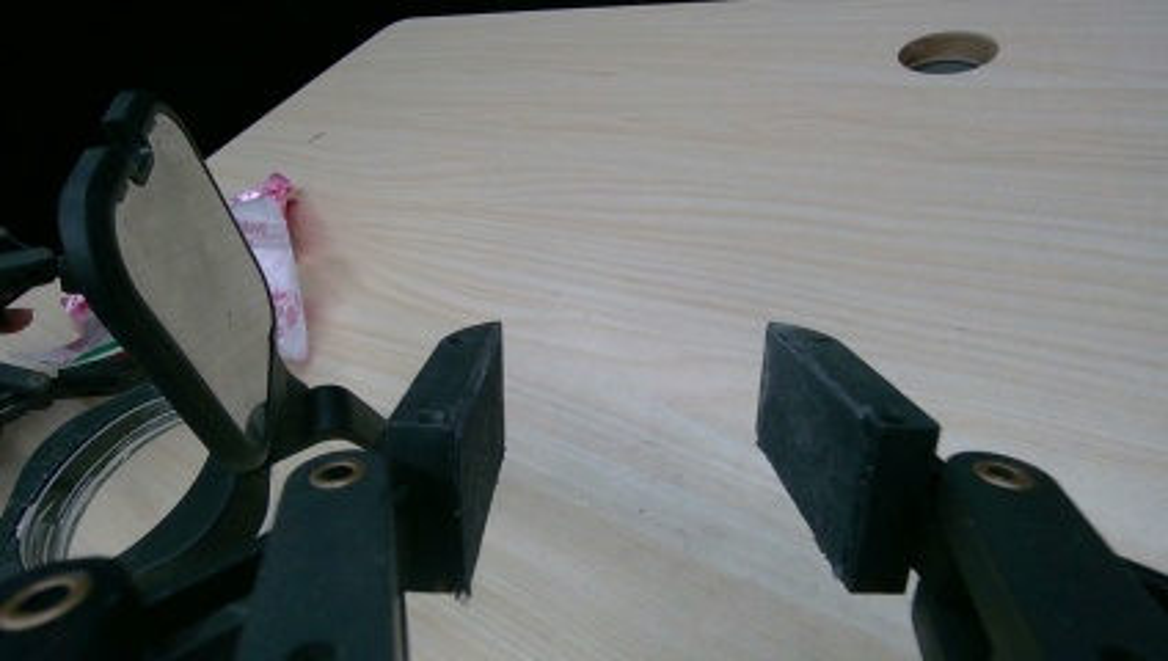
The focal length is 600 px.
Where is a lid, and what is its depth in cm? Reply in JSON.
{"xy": [177, 290], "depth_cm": 11.8}
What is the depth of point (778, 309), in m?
0.249
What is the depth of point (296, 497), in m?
0.063
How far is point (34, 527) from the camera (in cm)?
16.7
